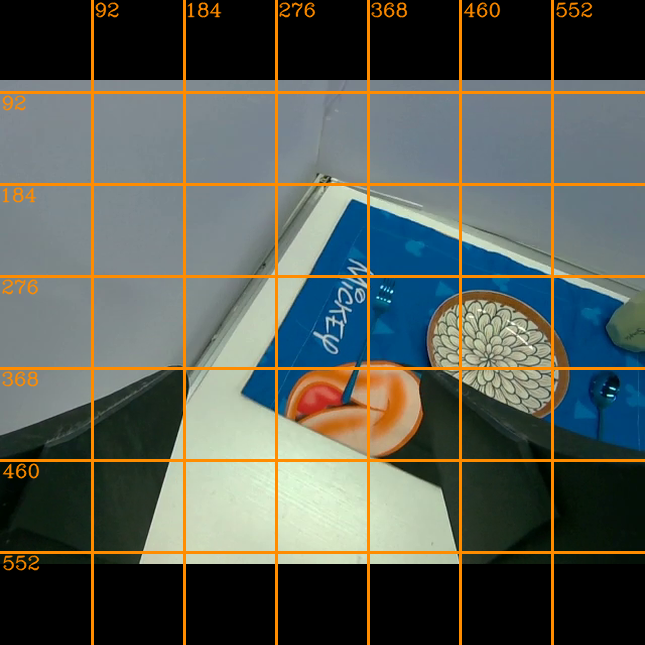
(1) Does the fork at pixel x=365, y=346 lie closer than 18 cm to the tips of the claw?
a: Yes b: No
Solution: b
